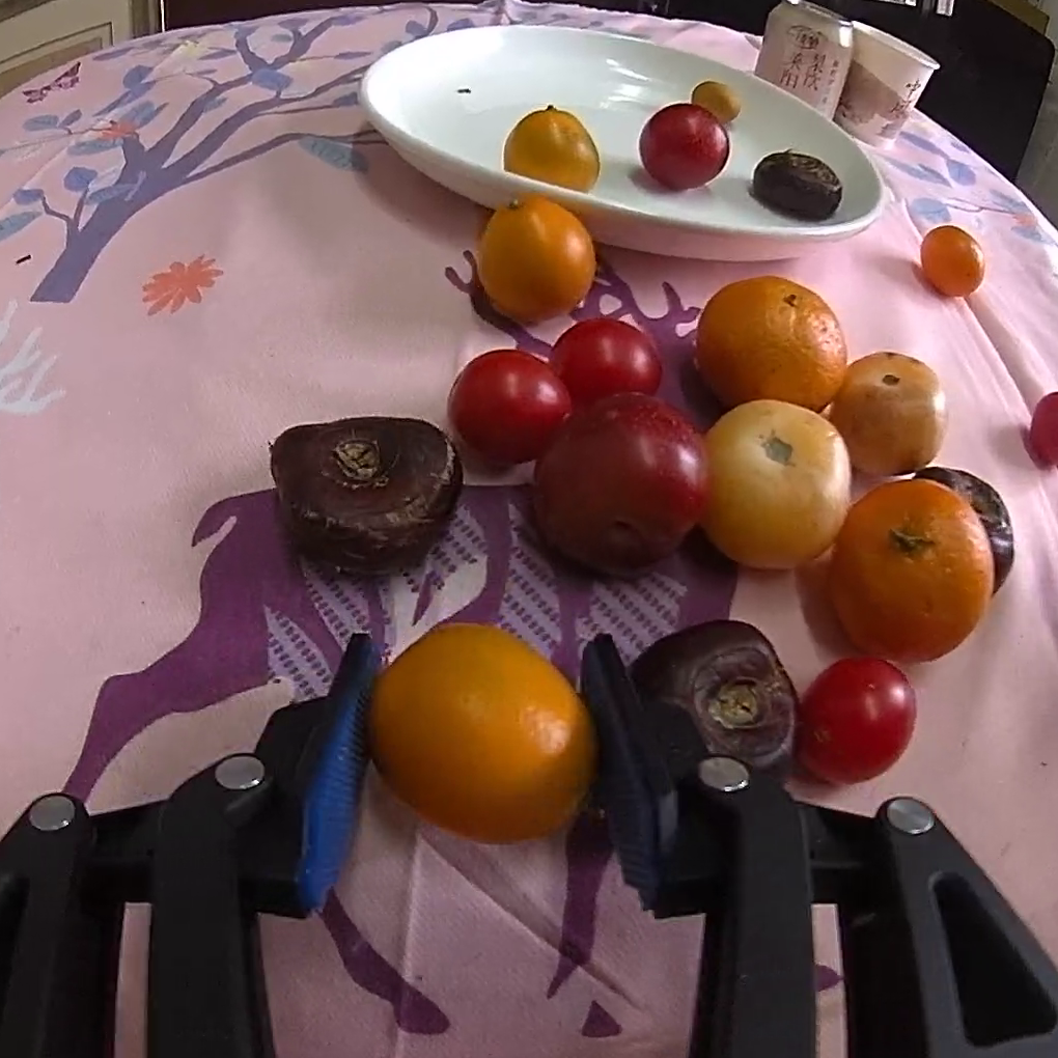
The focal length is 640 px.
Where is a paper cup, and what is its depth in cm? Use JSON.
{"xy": [889, 73], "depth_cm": 30.0}
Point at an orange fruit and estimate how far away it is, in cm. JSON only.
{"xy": [479, 732], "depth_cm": 9.2}
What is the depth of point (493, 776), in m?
0.091
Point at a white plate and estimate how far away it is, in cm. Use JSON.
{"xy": [445, 96], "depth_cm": 29.5}
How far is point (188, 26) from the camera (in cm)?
79.9
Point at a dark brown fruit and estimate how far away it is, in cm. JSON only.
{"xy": [364, 490], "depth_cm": 13.8}
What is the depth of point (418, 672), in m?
0.099
